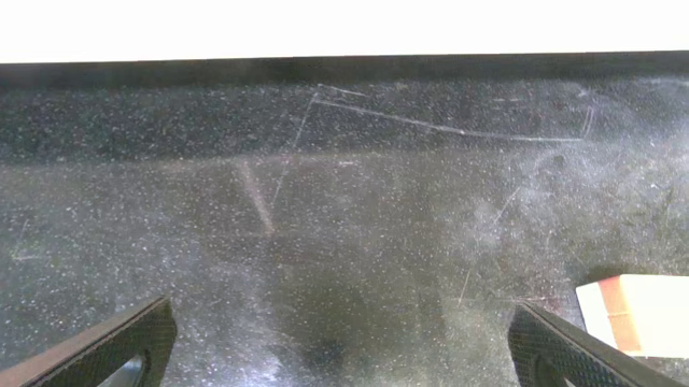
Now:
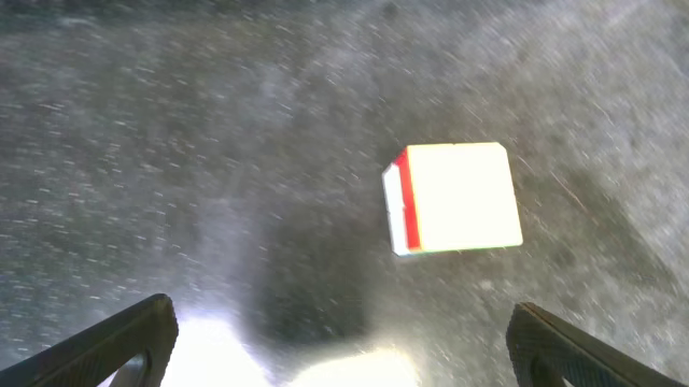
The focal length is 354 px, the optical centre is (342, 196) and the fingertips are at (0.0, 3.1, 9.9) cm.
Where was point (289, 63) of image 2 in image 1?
[492, 197]
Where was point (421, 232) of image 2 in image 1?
[641, 338]
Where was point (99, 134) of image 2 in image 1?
[368, 243]
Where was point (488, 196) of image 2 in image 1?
out of view
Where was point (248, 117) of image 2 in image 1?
[468, 236]
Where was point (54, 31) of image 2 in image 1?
[334, 169]
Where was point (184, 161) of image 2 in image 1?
[427, 267]
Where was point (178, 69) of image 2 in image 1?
[417, 199]
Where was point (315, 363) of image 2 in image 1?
out of view
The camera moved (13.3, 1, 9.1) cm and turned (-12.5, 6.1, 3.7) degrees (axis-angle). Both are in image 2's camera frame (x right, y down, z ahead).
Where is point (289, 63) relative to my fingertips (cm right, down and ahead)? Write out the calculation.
In image 1: (492, 197)
Lens distortion: small
With the camera's turn undone = (492, 197) rotated by (12.5, -6.1, -3.7) degrees = (450, 112)
Shift in x = 450 - 289 = 161 px
Pixels from centre = 450 - 342 = 108 px
Depth = (focal length * move right - pixels from centre * move ahead) / shift = (354 * 13.3 - 108 * 9.1) / 161 = (4708.2 - 982.8) / 161 = 3725.4 / 161 = 23.1 cm
Right of the camera = (x - centre x) * depth / focal length = (289 - 342) * 23.1 / 354 = -3.5 cm
Down from the camera = (y - centre y) * depth / focal length = (63 - 196) * 23.1 / 354 = -8.7 cm
From the fingertips = (right, down, depth) - fingertips = (-3.5, -8.7, 23.1) - (0.0, 3.1, 9.9) = (-3.5, -11.8, 13.2) cm
Would the fingertips close on that exact spot? no
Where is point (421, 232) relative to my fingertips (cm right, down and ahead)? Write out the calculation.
In image 1: (641, 338)
Lens distortion: small
With the camera's turn undone = (641, 338) rotated by (12.5, -6.1, -3.7) degrees = (574, 232)
Shift in x = 574 - 421 = 153 px
Pixels from centre = 574 - 342 = 232 px
Depth = (focal length * move right - pixels from centre * move ahead) / shift = (354 * 13.3 - 232 * 9.1) / 153 = (4708.2 - 2111.2) / 153 = 2597 / 153 = 17.0 cm
Right of the camera = (x - centre x) * depth / focal length = (421 - 342) * 17.0 / 354 = 3.8 cm
Down from the camera = (y - centre y) * depth / focal length = (232 - 196) * 17.0 / 354 = 1.7 cm
From the fingertips = (right, down, depth) - fingertips = (3.8, 1.7, 17.0) - (0.0, 3.1, 9.9) = (3.8, -1.4, 7.1) cm
Would the fingertips close on that exact spot? no
